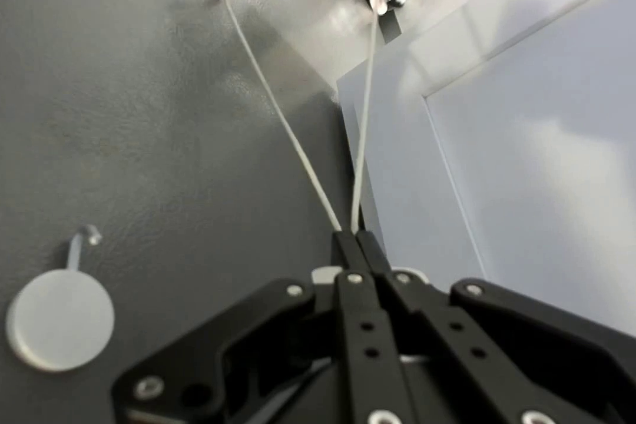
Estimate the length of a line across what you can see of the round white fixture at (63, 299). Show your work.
Actual size: about 3.3 cm
Edge pixels: (39, 275), (108, 342)
Size in the image = sqrt((108 - 39)^2 + (342 - 275)^2) = 96 px
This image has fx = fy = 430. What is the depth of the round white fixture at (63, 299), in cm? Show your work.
Distance from the camera = focal length * actual size / size in the image = 430 * 3.3 / 96 = 14.8 cm
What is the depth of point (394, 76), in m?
0.360
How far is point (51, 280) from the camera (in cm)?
14.8
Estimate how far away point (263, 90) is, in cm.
33.7
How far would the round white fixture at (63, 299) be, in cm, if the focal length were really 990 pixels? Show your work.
Distance from the camera = focal length * actual size / size in the image = 990 * 3.3 / 96 = 34.0 cm
